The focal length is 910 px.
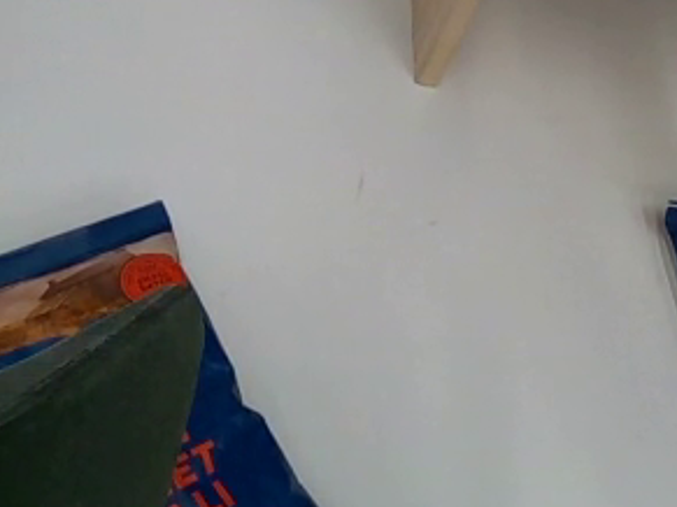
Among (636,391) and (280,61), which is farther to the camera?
(280,61)

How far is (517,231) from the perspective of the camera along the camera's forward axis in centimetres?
53.1

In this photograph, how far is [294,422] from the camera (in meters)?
0.44

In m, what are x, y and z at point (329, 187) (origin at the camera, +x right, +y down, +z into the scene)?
(-0.004, -0.038, 0.516)

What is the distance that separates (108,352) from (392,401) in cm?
35.1

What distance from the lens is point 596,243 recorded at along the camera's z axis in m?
0.54

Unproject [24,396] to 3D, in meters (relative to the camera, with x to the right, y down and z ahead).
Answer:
(-0.033, 0.015, 0.103)

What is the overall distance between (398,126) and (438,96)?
0.04 metres

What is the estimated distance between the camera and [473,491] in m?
0.44

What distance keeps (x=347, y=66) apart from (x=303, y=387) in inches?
8.47

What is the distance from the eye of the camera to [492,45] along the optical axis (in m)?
0.61

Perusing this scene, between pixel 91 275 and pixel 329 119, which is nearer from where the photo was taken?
pixel 91 275

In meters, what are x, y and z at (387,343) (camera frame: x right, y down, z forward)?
(0.026, 0.046, 0.474)

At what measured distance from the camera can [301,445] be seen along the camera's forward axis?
1.437 feet

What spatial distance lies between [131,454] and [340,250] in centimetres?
37.4

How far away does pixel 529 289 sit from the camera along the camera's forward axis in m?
0.51

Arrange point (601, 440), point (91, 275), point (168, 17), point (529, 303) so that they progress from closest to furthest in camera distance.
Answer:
point (91, 275) < point (601, 440) < point (529, 303) < point (168, 17)

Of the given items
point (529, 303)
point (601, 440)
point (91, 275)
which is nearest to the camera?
point (91, 275)

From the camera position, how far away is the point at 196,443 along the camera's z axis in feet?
1.31

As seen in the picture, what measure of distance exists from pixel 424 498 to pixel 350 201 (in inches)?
6.64

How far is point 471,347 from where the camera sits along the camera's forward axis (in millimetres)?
484

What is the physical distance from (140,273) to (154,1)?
0.666 feet

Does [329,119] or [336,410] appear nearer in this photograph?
[336,410]
